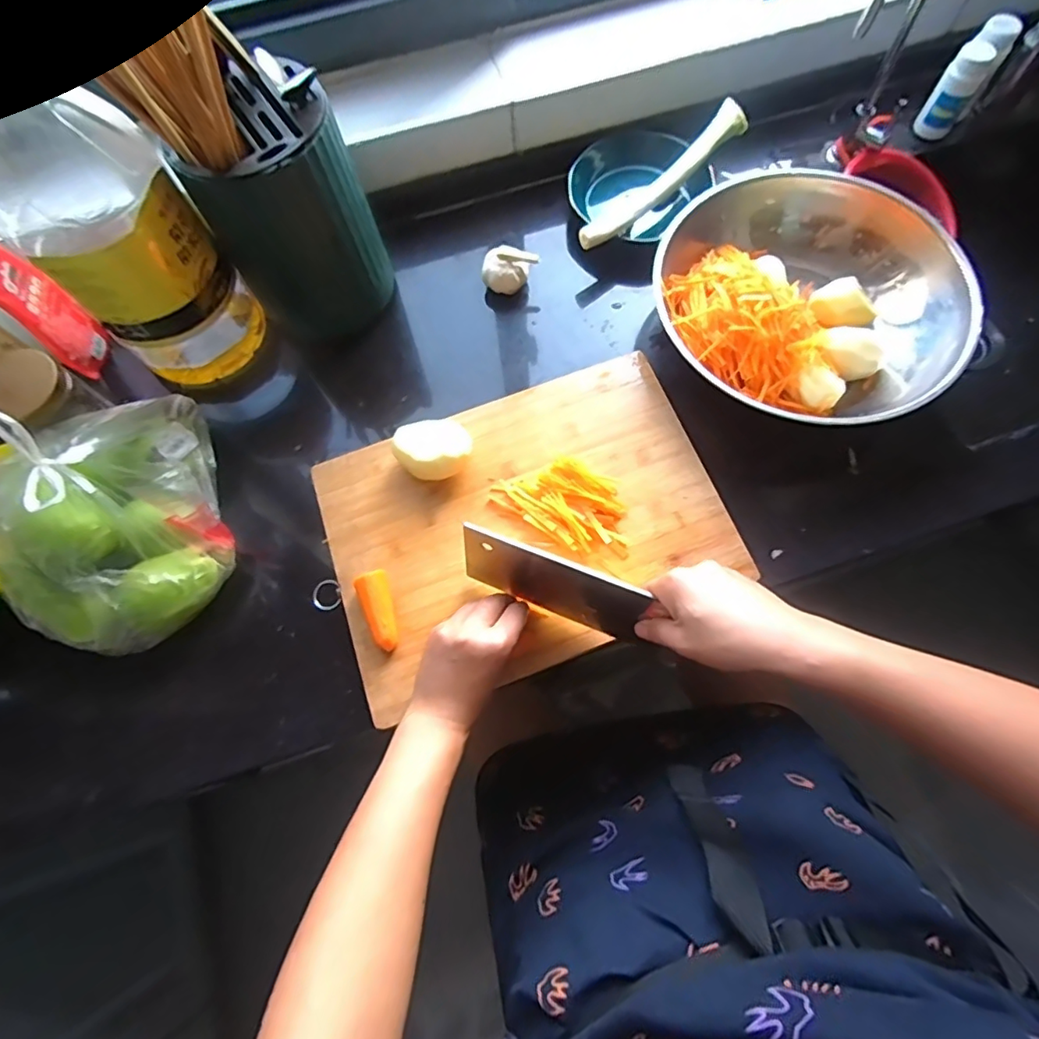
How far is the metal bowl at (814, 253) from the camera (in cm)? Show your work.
Edges: (654, 297), (983, 297)
Actual size: about 35.0 cm
Size in the image = 983 - 654 = 329 px
Focal length: about 550 px
Distance from the camera = focal length * actual size / size in the image = 550 * 35.0 / 329 = 58.5 cm
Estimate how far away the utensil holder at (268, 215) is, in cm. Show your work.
Edges: (221, 55), (351, 334)
Actual size: about 31.1 cm
Size in the image = sqrt((351 - 221)^2 + (334 - 55)^2) = 308 px
Distance from the camera = focal length * actual size / size in the image = 550 * 31.1 / 308 = 55.5 cm
